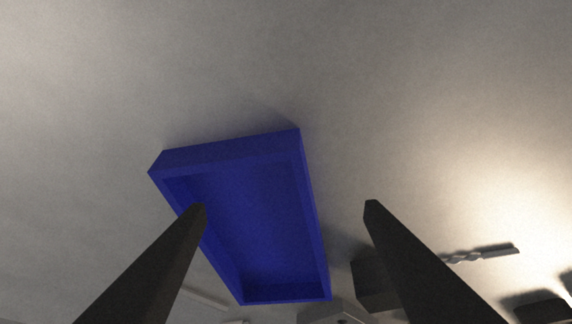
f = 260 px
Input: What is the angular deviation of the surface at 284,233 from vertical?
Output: approximately 90°
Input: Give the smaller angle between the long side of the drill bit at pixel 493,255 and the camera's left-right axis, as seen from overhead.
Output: approximately 22°
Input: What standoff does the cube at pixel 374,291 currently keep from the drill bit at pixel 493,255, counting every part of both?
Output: approximately 37 mm
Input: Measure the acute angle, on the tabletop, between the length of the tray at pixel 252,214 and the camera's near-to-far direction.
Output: approximately 15°
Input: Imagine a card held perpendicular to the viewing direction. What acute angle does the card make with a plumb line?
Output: approximately 52°
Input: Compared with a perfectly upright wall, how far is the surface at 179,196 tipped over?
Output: approximately 0°
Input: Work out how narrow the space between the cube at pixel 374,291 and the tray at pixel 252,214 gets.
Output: approximately 20 mm
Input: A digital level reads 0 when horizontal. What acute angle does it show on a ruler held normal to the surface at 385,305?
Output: approximately 90°
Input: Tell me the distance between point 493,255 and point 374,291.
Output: approximately 101 mm
